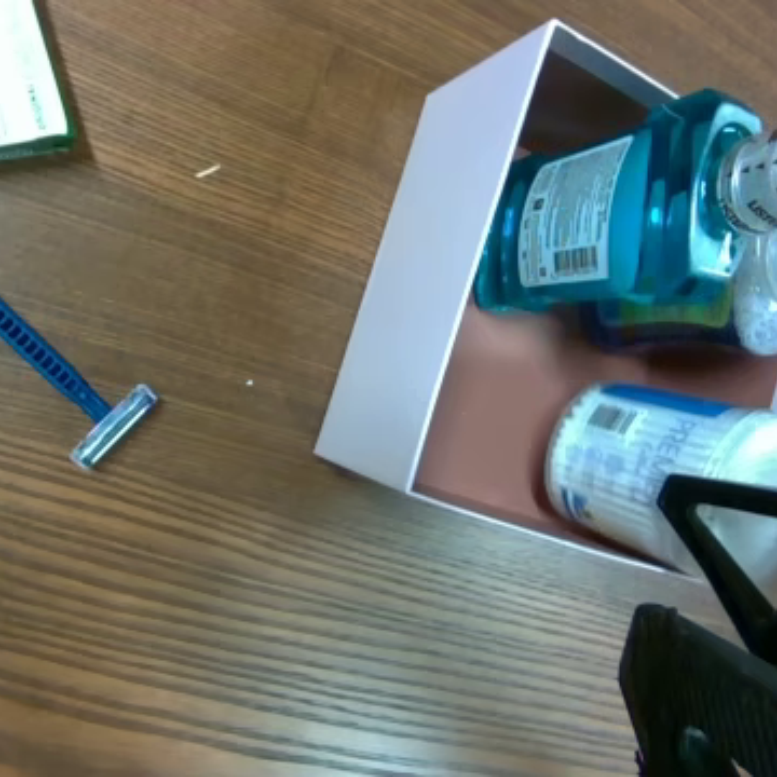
How far should the hand move laterally to line up with the blue razor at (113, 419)? -> 7.5 cm to the left.
Teleop check — nudging the hand 30 cm forward, would it still be short of the blue razor? Return a boolean. -> False
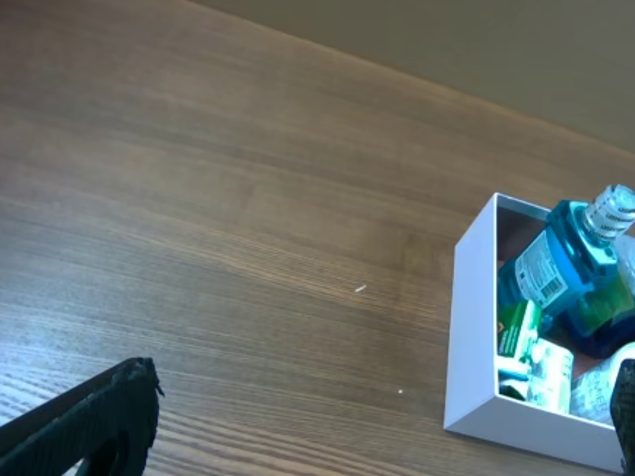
How far should the hand move laterally to line up with the slim bottle at (567, 263)? -> 14.5 cm to the right.
Teleop check — nudging the hand 30 cm forward, would it still be short of the white-lidded jar at (593, 387)? Return a boolean. -> False
